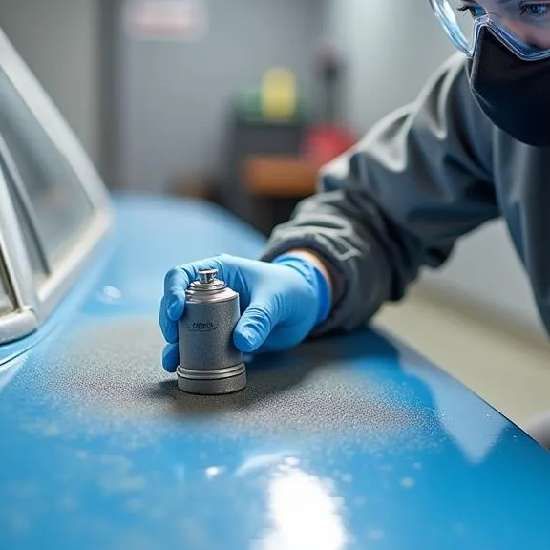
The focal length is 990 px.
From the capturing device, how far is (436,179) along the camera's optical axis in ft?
5.09

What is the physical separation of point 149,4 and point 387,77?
264 cm

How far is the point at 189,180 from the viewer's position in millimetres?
8447

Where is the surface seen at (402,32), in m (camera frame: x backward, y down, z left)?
(-6.37, -1.59, -0.84)

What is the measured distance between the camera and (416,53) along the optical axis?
20.1 ft

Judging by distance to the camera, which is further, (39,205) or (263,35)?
(263,35)

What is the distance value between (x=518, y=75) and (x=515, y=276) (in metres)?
3.92

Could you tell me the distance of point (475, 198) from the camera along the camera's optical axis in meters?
1.59

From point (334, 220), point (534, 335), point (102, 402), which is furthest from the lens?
point (534, 335)

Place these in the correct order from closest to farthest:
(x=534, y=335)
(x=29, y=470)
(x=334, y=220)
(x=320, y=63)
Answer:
(x=29, y=470)
(x=334, y=220)
(x=534, y=335)
(x=320, y=63)

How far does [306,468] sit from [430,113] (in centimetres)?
85

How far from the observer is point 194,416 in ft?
3.23

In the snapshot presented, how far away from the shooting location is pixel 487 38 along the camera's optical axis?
3.95 ft

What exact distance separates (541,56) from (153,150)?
7.52 m

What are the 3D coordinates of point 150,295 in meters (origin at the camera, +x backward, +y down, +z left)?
(-1.57, 0.03, 0.20)

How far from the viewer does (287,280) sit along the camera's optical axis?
4.29 ft

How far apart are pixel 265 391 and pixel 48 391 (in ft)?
0.76

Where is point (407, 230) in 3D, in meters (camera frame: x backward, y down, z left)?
(-1.58, -0.07, -0.21)

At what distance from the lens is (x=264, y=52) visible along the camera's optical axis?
868 cm

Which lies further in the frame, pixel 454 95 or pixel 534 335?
pixel 534 335

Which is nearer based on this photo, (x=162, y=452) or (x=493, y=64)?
(x=162, y=452)

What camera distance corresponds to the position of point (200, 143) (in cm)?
860

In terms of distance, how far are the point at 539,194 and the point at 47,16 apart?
7.55 metres
